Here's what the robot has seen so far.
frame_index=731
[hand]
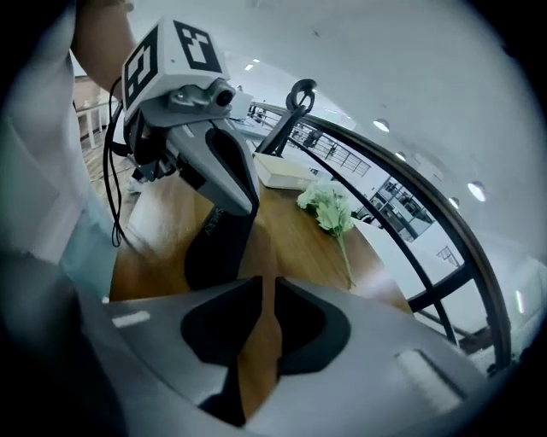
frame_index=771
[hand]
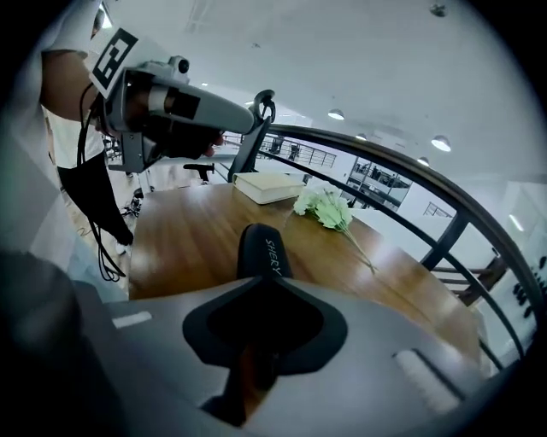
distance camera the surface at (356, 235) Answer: Around 0.328 m
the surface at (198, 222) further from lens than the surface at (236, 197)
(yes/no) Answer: No
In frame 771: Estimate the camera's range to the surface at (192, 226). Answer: Around 0.234 m
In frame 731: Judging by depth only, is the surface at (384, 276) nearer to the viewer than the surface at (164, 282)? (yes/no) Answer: No
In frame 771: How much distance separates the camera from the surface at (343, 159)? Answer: Around 5.274 m
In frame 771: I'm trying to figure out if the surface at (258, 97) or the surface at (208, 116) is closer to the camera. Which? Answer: The surface at (208, 116)
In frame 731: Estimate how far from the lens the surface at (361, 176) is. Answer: Around 5.196 m
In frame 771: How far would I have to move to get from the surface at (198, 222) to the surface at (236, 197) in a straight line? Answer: Around 0.150 m
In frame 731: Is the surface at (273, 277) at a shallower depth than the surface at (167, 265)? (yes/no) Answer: No
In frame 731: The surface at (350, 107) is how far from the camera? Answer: Around 3.190 m
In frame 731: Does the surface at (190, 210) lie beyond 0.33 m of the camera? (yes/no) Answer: No
